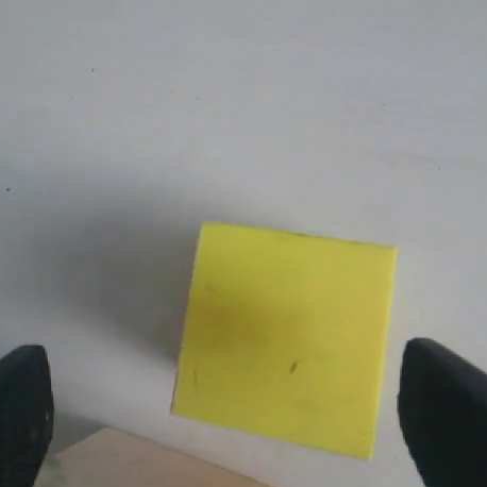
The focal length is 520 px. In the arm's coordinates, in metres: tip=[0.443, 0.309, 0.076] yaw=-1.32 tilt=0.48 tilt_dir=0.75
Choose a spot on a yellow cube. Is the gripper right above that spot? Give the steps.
Yellow cube: pixel (281, 360)
Going straight down, the gripper lands at: (252, 355)
Offset right in the image: about 0.009 m
Offset up in the image: about -0.001 m
Image right, in the arm's axes = (cos(yaw), sin(yaw)) = (cos(-1.32), sin(-1.32)) = (0.248, -0.969)
Image up, in the arm's axes = (-sin(yaw), cos(yaw)) = (0.969, 0.248)
Move = offset right * image right + offset up * image up = 0.009 * (0.248, -0.969) + (-0.001) * (0.969, 0.248) = (0.001, -0.009) m
Target = tip + move = (0.443, 0.309) + (0.001, -0.009) = (0.444, 0.300) m
Length of the move = sqrt(0.001^2 + (-0.009)^2) = 0.009 m
Lined up (within 0.02 m)? 0.009 < 0.02, so yes
